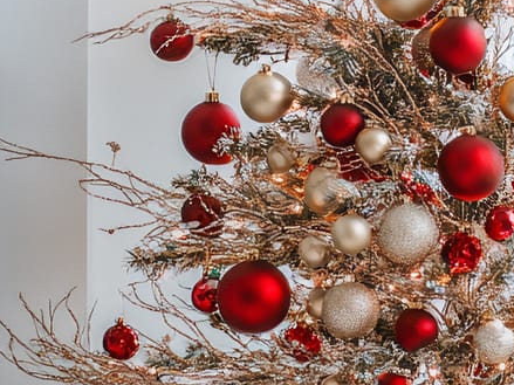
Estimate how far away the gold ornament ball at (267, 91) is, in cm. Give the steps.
Endpoints: (287, 78), (249, 117)
Actual size ≈ 8.0 cm
Size in pixels = √((287 - 249)² + (117 - 78)²) = 54 px
Focal length ≈ 1590 px
Depth = focal length · actual size / size in pixels = 1590 · 8.0 / 54 = 235.6 cm
